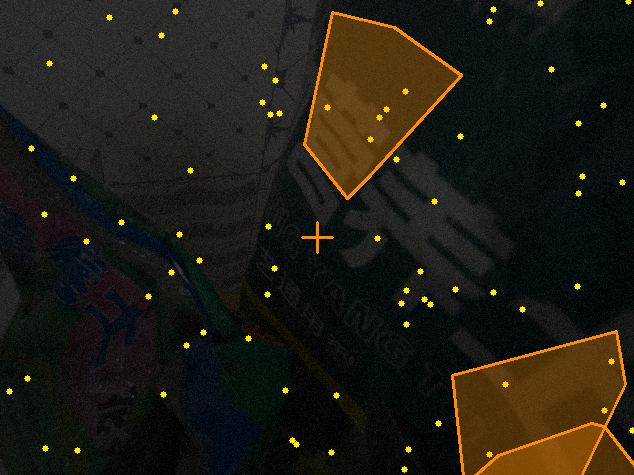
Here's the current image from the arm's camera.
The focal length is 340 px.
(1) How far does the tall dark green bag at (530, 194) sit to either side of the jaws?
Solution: right 4.8 centimeters
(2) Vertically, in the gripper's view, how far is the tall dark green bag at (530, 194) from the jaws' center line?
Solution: up 6.4 centimeters
